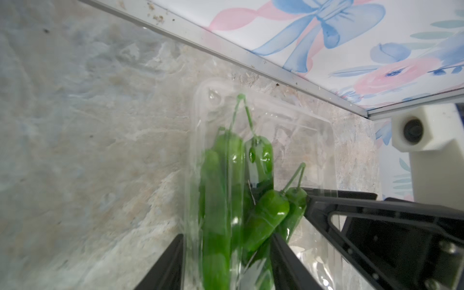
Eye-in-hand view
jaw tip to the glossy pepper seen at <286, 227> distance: 5.5 centimetres.
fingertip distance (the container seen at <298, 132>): 19.0 centimetres.
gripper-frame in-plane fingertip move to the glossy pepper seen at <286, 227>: Right by 4.5 centimetres, then down by 2.1 centimetres.
